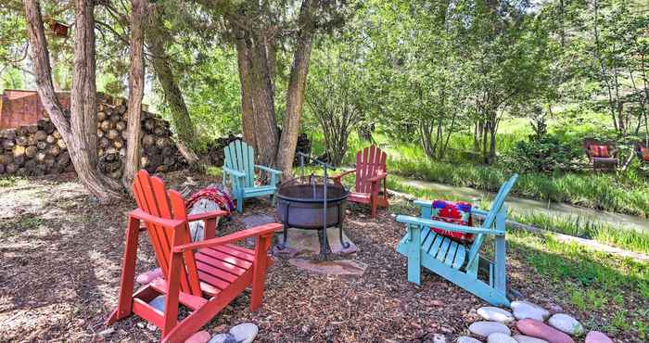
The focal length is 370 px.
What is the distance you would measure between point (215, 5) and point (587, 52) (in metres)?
6.18

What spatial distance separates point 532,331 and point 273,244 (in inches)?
72.0

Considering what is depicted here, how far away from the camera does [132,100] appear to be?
383 cm

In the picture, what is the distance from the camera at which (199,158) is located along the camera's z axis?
5.89m

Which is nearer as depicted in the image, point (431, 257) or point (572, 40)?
point (431, 257)

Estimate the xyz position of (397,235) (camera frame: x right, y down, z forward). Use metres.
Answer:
(0.63, 0.56, 3.18)

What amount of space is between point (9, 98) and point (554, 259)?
7.23 m

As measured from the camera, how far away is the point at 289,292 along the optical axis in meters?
2.04

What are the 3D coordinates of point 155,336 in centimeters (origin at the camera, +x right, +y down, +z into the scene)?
(-75, 73, 161)

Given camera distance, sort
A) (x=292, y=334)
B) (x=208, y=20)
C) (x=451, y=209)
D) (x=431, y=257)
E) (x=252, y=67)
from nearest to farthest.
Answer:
(x=292, y=334) → (x=431, y=257) → (x=451, y=209) → (x=208, y=20) → (x=252, y=67)

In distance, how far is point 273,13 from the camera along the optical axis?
3758 millimetres

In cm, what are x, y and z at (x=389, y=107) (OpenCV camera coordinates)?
(117, -115, 651)

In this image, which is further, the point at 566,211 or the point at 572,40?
the point at 572,40

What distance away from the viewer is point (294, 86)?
4.67m

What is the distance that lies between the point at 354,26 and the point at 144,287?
5.73 metres

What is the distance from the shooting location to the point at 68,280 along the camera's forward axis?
2.15 metres

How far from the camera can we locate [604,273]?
7.81ft

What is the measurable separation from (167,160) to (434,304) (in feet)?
16.6

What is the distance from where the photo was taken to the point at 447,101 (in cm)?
677

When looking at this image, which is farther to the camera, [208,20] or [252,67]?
[252,67]

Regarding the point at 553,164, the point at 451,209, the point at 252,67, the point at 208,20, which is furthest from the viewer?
the point at 553,164

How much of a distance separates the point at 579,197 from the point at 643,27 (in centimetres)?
276

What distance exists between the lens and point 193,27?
3488 mm
